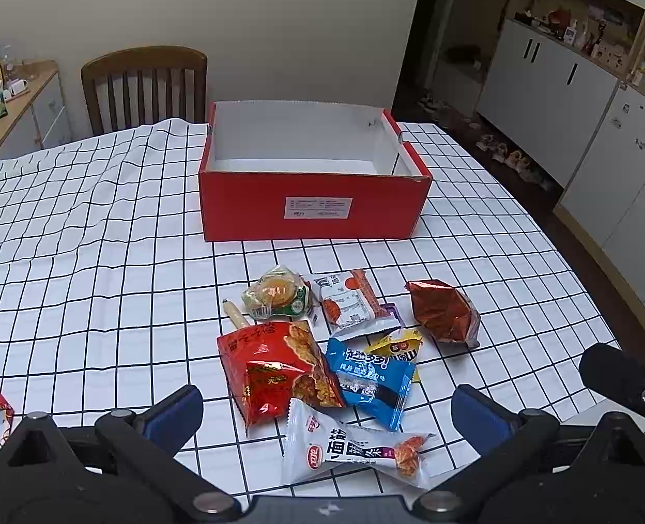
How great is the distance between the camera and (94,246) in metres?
0.45

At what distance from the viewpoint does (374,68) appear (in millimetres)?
1391

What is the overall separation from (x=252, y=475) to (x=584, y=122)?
233.3 centimetres

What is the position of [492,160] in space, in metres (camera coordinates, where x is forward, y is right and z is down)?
(2.426, 1.160, -0.719)

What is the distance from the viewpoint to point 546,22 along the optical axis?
6.432ft

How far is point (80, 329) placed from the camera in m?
0.36

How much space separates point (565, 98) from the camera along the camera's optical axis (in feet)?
5.95

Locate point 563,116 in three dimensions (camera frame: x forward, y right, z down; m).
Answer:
(1.870, 1.421, -0.904)

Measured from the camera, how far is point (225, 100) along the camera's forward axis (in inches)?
51.42

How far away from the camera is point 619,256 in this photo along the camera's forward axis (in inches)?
64.95

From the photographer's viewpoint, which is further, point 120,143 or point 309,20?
point 309,20

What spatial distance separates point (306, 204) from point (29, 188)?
0.50 m

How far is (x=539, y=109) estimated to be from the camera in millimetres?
2030

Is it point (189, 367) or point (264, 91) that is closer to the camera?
point (189, 367)

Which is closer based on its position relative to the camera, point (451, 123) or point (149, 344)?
point (149, 344)

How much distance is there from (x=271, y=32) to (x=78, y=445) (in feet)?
4.55

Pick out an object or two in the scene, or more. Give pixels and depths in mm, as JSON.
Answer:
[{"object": "green-wrapped pastry", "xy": [276, 296], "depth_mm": 397}, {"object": "open red box", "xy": [315, 205], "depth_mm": 463}, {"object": "blue packet", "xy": [370, 379], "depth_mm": 343}, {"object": "red bag", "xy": [273, 376], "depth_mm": 313}, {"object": "wooden chair", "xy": [147, 87], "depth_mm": 1137}, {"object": "white-orange packet", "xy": [351, 302], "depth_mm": 405}]

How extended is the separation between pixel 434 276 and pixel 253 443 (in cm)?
30.8
